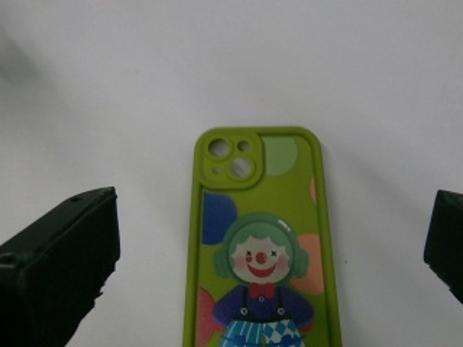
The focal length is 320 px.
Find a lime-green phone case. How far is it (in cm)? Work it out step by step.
Location: (262, 302)
Edges: (190, 237), (329, 237)
Size in pixels = 329 - 190 = 139 px
True size ≈ 7.3 cm
Distance from the camera = focal length · true size / size in pixels = 320 · 7.3 / 139 = 16.8 cm
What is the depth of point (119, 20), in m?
0.248
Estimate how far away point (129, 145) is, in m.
0.204
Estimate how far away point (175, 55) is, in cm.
23.1
